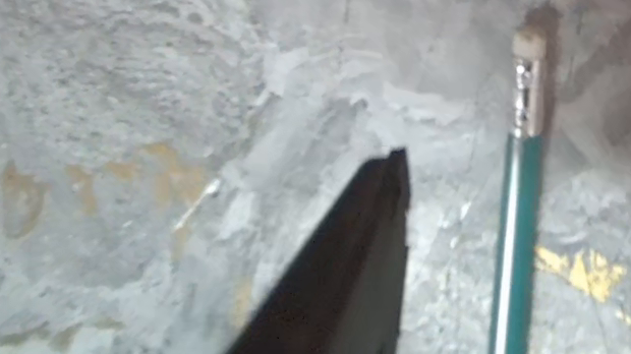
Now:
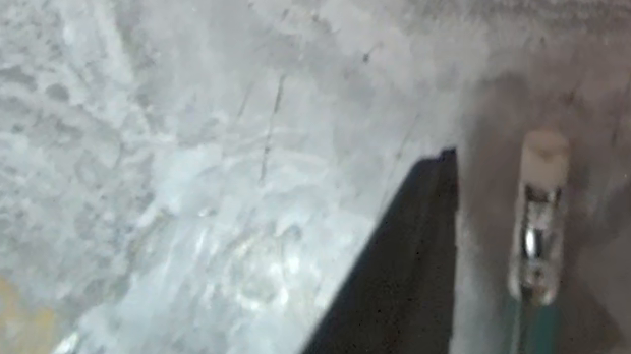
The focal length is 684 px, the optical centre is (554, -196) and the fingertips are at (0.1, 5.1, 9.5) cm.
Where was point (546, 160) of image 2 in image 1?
[528, 41]
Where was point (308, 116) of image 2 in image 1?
[367, 25]
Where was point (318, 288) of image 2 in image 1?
[379, 141]
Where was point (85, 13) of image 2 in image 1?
out of view
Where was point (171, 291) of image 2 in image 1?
[280, 148]
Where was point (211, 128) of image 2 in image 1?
[301, 37]
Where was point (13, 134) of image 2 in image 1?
[166, 48]
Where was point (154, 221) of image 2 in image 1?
[266, 101]
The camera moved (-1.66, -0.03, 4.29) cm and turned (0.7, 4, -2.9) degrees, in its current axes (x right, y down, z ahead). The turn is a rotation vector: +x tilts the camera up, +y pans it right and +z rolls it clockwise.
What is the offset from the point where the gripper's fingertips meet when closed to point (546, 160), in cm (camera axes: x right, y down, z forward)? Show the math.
Same point in image 1: (528, 41)
Lens distortion: small
With the camera's turn undone = (528, 41) rotated by (-0.7, -4, 2.9) degrees = (467, 49)
Disparity in y = 49 − 160 = -111 px
Pixels from centre = 49 − (-196) = 245 px
Depth = (focal length × move down − pixels from centre × move ahead) ÷ disparity = (684 × (-0.03) − 245 × 4.29) ÷ (-111) = (-20.52 − 1051.05) ÷ (-111) = -1071.57 ÷ (-111) = 9.7 cm
Right of the camera ≈ -0.1 cm
Down from the camera ≈ 4.7 cm
Offset = (right, down, depth) − fingertips = (-0.1, 4.7, 9.7) − (0.1, 5.1, 9.5) = (-0.2, -0.4, 0.2) cm
Would the fingertips close on that exact spot? yes
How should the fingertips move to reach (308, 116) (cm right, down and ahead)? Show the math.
Same point in image 1: (367, 25)
Lens distortion: small
With the camera's turn undone = (367, 25) rotated by (-0.7, -4, 2.9) degrees = (302, 28)
Disparity in y = 28 − 116 = -88 px
Pixels from centre = 28 − (-196) = 224 px
Depth = (focal length × move down − pixels from centre × move ahead) ÷ disparity = (684 × (-0.03) − 224 × 4.29) ÷ (-88) = (-20.52 − 960.96) ÷ (-88) = -981.48 ÷ (-88) = 11.2 cm
Right of the camera ≈ -4.0 cm
Down from the camera ≈ 4.8 cm
Offset = (right, down, depth) − fingertips = (-4.0, 4.8, 11.2) − (0.1, 5.1, 9.5) = (-4.1, -0.3, 1.7) cm
Would the fingertips close on that exact spot? no
